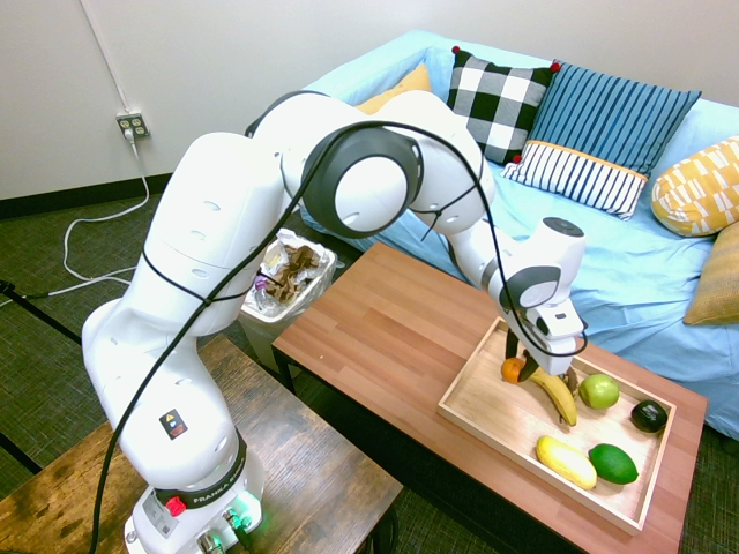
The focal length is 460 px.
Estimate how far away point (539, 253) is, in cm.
72.3
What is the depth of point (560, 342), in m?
0.791
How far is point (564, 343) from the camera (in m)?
0.792
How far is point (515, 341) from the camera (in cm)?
93.2
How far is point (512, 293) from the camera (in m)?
0.715
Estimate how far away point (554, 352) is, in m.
0.791
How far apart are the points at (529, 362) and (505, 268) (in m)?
0.264
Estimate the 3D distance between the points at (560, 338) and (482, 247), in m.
0.206
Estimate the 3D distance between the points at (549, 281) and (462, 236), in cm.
21.7
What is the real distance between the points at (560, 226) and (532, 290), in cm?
11.7
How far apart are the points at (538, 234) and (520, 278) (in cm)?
8.8
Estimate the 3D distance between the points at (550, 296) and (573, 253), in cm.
7.6
